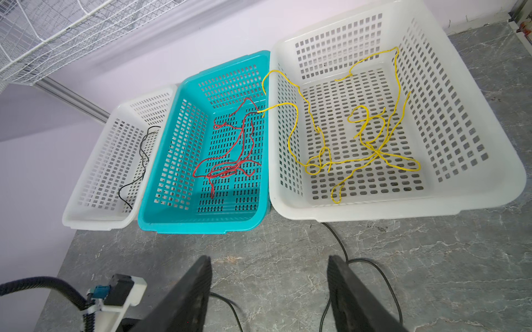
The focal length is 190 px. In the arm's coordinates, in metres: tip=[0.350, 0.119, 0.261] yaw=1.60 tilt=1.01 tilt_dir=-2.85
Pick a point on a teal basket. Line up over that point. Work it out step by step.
Teal basket: pixel (180, 209)
Spot straight below the gripper: (326, 264)
Error right in the image ≈ -0.292 m
Error up in the image ≈ 0.104 m
Image right, in the arm's axes = (cos(yaw), sin(yaw)) = (cos(1.60), sin(1.60)) = (-0.029, 1.000)
Image up, in the arm's axes = (-sin(yaw), cos(yaw)) = (-1.000, -0.029)
Move = error right × image right + error up × image up = -0.292 × (-0.029, 1.000) + 0.104 × (-1.000, -0.029) = (-0.096, -0.295) m
Goal = tip + move = (0.350, 0.119) + (-0.096, -0.295) = (0.254, -0.176) m
Distance to move = √((-0.096)² + (-0.295)²) = 0.310 m
Lined up before moving (within 0.02 m)? 0.310 ≥ 0.02, so no
